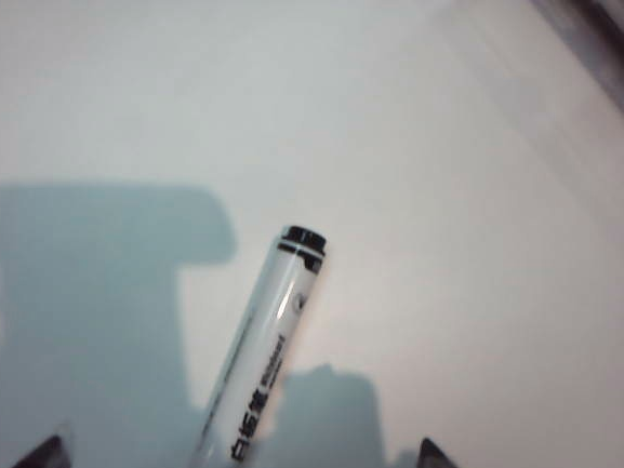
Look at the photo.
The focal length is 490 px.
Query: Is 2 cm more than the distance from the fingertips to the marker near x=257, y=363? Reply YES or NO.
Result: NO.
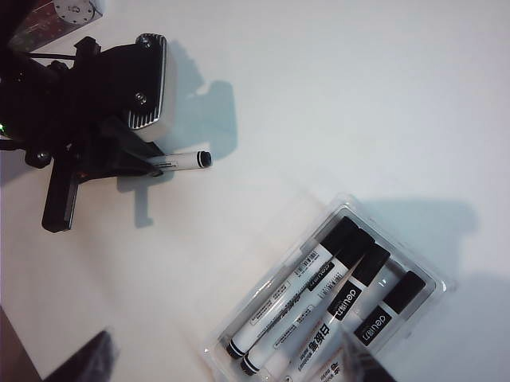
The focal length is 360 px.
Query: Is 10 cm more than the distance from the fingertips to the box near x=435, y=278? Reply YES or NO.
Result: NO.
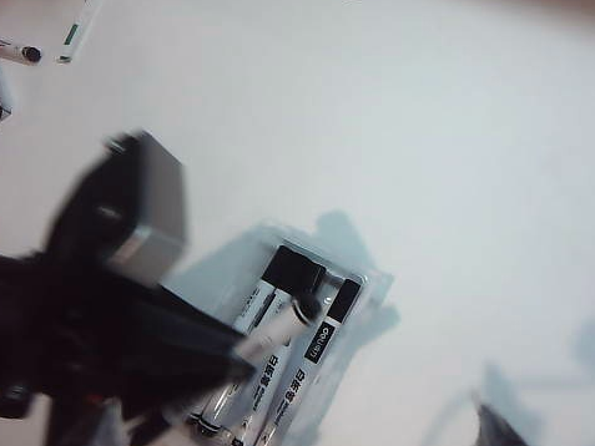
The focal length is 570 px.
Query: Is 80 cm more than the distance from the fingertips to the box near x=367, y=304? Reply YES or NO.
Result: YES.
